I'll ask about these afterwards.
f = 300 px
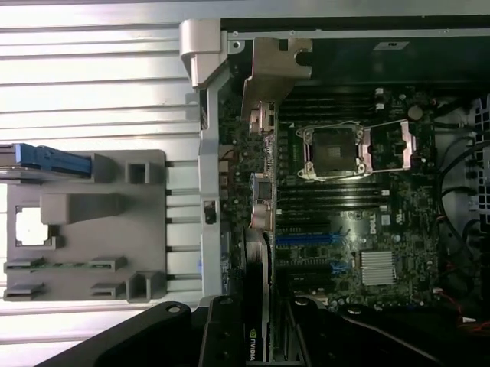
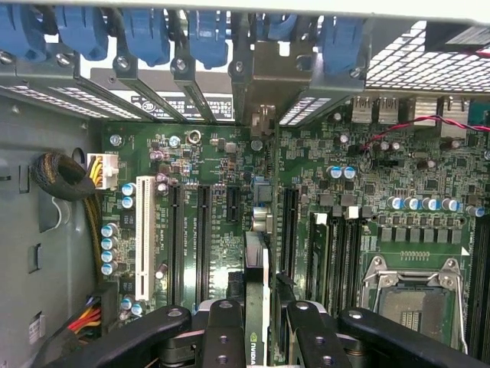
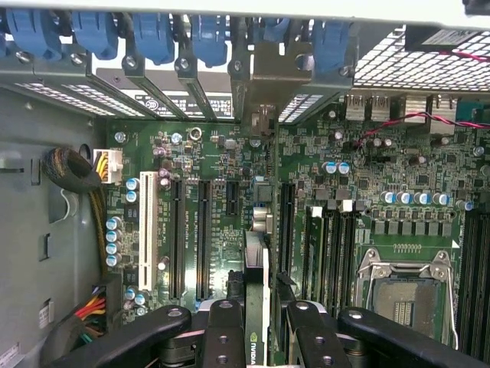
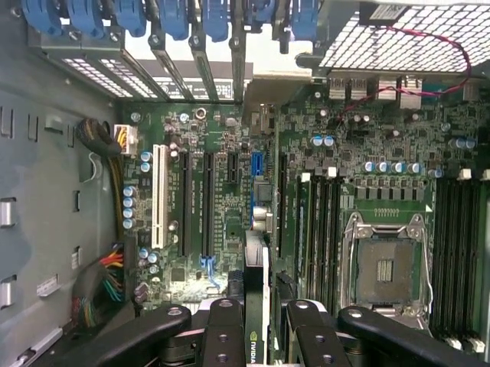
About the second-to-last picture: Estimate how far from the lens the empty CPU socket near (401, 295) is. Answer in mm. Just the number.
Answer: 232
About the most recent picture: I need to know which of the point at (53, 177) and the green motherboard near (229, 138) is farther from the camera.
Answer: green motherboard near (229, 138)
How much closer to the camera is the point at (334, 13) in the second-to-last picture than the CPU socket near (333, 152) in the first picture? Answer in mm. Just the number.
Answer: 334
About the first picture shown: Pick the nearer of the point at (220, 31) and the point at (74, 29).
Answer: point at (220, 31)
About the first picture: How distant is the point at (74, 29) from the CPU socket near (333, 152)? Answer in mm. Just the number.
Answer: 409
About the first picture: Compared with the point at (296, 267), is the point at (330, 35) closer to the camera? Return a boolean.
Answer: True
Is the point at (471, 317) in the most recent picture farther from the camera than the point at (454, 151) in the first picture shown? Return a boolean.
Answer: False
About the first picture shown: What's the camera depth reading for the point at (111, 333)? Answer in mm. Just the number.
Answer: 83
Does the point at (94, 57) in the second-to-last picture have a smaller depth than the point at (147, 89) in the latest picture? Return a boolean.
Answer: True
